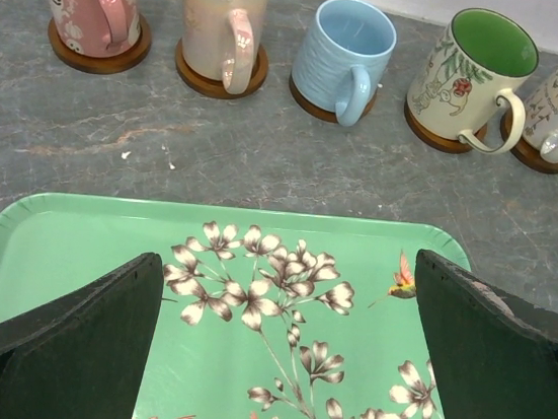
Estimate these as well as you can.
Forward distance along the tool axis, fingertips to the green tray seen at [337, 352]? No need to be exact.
7 centimeters
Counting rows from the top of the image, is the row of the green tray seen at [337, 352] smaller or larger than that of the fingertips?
Larger
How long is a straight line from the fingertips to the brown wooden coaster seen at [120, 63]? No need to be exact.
42 centimeters
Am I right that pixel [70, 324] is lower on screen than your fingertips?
Yes
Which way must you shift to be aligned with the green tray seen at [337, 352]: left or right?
Right
